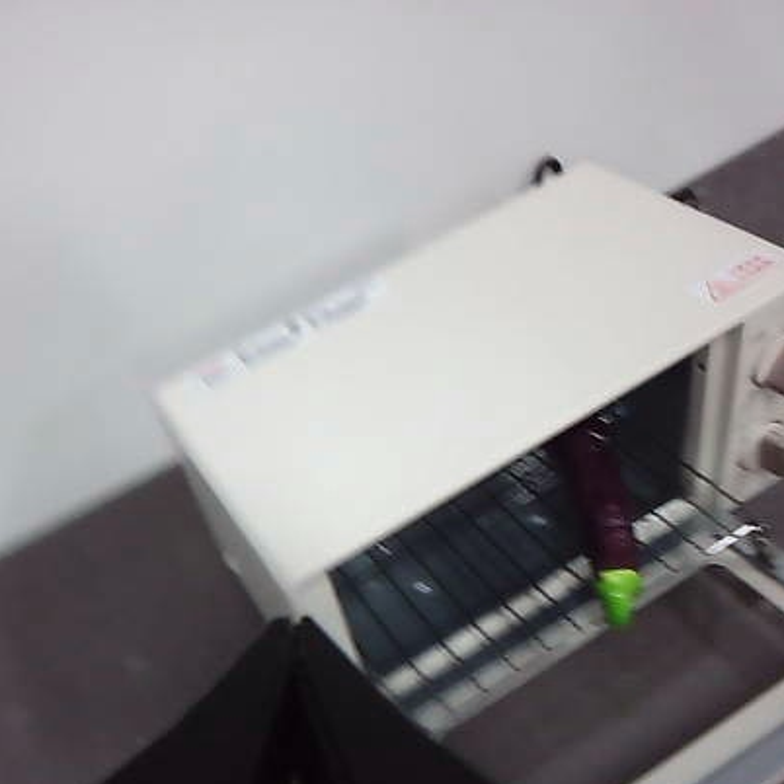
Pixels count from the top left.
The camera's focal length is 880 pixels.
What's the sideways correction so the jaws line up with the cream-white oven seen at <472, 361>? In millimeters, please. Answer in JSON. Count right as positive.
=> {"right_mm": 107}
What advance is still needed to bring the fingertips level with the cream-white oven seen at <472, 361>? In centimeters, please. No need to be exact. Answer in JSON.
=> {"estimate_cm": 41}
